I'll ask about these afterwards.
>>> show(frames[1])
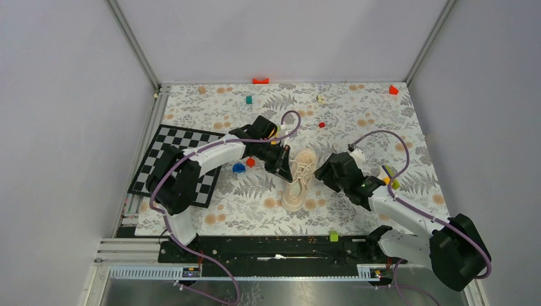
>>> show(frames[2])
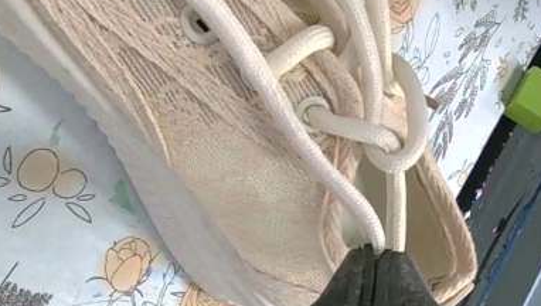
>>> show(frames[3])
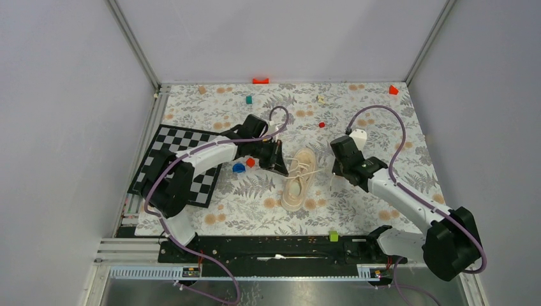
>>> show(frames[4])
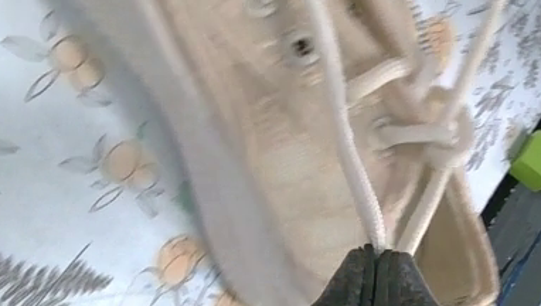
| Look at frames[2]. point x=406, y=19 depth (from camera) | 26.7 cm |
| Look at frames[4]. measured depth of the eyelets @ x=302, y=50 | 15.8 cm |
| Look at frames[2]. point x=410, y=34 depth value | 27.1 cm |
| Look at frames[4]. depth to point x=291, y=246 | 18.2 cm |
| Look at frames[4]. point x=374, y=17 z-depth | 16.6 cm |
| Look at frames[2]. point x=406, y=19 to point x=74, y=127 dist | 14.7 cm |
